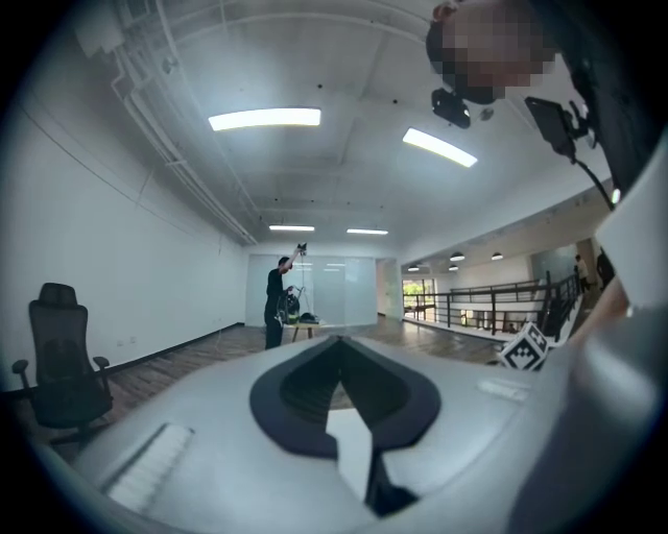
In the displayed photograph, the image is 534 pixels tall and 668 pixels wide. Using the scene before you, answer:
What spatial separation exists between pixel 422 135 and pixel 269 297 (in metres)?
2.562

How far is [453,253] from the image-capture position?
4.457 metres

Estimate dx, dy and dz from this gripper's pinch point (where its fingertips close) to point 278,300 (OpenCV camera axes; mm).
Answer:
(-715, 449, 1780)

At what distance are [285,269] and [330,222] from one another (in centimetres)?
323.4

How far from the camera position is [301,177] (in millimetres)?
3049

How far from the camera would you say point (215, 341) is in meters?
2.412

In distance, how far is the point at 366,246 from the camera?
4988mm

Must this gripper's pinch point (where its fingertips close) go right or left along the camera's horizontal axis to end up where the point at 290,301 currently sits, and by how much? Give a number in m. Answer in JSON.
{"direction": "left", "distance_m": 0.572}

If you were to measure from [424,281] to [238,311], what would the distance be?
5715mm

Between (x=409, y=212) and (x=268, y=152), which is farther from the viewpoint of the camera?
(x=409, y=212)

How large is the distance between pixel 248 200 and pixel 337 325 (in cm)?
412.2

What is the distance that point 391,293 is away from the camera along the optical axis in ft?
16.973

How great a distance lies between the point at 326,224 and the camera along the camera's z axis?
16.042 ft

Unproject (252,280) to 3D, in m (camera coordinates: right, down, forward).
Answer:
(-2.370, 0.548, 4.227)

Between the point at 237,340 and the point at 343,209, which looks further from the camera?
the point at 343,209

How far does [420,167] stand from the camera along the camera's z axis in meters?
2.595

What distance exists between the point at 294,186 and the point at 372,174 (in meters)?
1.697

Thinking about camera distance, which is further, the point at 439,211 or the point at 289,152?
the point at 439,211

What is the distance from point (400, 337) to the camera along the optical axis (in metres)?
3.142

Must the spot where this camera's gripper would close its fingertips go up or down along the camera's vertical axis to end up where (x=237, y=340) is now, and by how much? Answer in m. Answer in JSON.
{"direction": "down", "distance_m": 1.557}

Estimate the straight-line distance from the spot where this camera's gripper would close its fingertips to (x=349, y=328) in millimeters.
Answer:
4502

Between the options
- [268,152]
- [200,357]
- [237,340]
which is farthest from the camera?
[237,340]

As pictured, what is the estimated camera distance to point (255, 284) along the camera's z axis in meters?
4.216

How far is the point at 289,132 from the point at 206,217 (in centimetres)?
226.6

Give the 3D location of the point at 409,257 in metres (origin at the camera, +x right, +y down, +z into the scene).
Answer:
(2.316, -0.123, 4.576)

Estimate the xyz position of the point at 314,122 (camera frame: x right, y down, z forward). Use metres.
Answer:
(-0.182, -1.291, 1.181)

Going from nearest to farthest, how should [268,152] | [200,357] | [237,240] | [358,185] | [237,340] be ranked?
[200,357], [268,152], [237,340], [358,185], [237,240]
